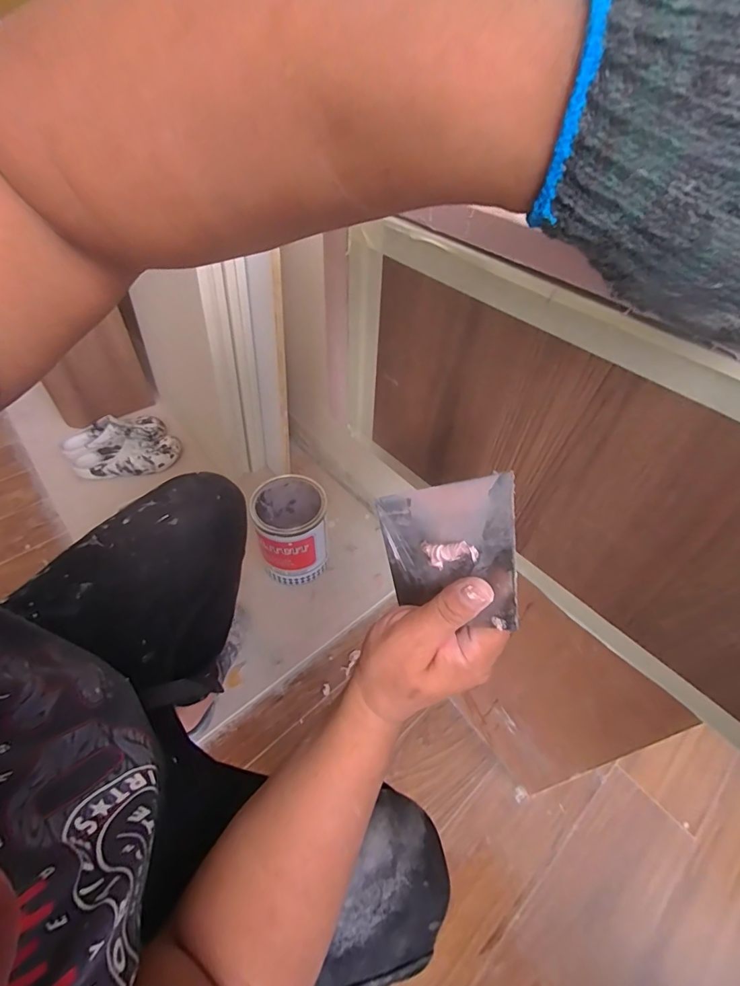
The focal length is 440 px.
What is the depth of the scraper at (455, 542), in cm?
28.7
